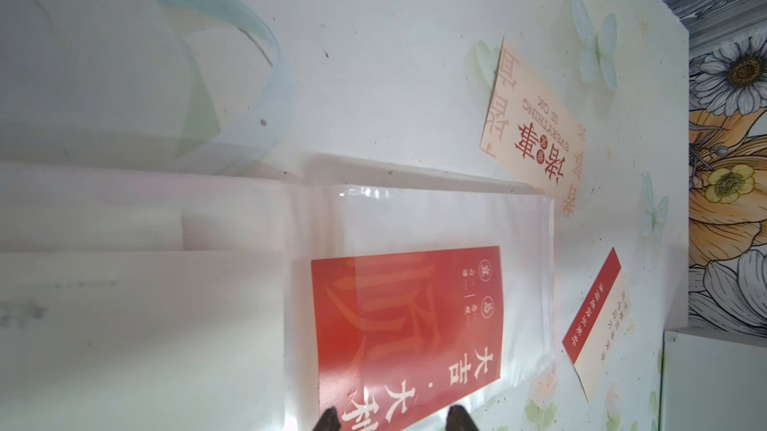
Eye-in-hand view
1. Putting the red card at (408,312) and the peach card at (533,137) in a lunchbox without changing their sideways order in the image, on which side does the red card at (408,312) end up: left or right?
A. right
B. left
B. left
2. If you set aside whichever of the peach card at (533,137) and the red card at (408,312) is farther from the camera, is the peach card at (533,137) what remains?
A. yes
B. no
B. no
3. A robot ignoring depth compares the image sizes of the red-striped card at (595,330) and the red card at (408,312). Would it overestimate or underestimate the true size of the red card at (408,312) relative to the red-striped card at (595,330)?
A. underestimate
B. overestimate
B. overestimate
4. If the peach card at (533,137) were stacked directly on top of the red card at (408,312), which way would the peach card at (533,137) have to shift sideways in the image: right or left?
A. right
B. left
B. left
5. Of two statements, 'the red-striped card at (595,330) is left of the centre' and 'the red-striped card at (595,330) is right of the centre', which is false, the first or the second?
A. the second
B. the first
B. the first
